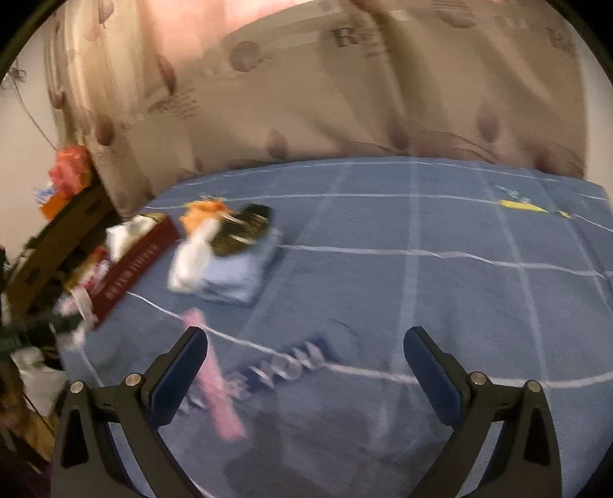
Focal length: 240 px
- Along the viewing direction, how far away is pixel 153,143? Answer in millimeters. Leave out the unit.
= 585
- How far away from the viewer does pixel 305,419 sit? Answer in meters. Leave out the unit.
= 0.124
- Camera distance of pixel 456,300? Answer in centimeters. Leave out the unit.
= 16.1
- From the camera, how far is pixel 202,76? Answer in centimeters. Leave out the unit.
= 37.2
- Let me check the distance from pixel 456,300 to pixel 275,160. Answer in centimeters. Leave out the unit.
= 47.6
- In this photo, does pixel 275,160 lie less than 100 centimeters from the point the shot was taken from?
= yes
